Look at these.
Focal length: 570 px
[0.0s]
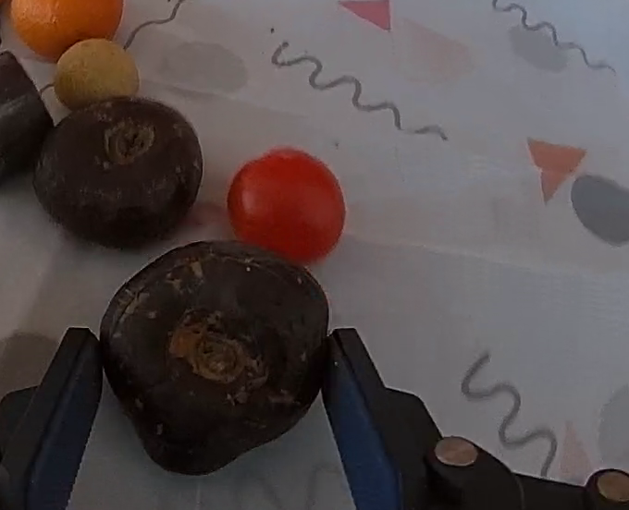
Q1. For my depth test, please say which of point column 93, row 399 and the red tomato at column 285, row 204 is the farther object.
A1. red tomato at column 285, row 204

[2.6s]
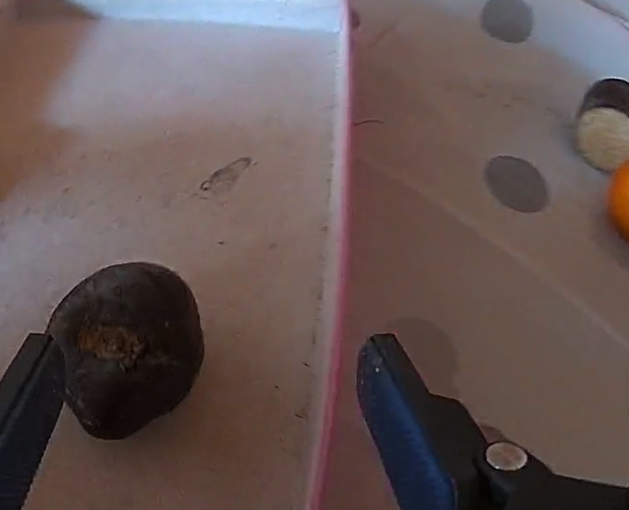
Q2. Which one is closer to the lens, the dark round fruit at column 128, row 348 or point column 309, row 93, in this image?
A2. dark round fruit at column 128, row 348

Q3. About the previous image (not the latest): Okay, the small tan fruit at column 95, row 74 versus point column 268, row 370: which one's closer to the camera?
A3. point column 268, row 370

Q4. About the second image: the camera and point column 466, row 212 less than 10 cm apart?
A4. nope

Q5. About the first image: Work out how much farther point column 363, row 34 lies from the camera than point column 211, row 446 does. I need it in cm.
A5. 10.3

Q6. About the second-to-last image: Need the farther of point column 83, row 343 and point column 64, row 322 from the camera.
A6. point column 64, row 322

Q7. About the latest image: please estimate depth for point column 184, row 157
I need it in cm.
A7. 21.7

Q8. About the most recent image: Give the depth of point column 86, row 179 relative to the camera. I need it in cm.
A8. 20.6

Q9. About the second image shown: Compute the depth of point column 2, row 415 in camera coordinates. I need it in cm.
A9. 7.9

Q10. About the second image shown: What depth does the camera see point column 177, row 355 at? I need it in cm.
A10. 14.4

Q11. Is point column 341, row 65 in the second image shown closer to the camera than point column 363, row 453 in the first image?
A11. nope

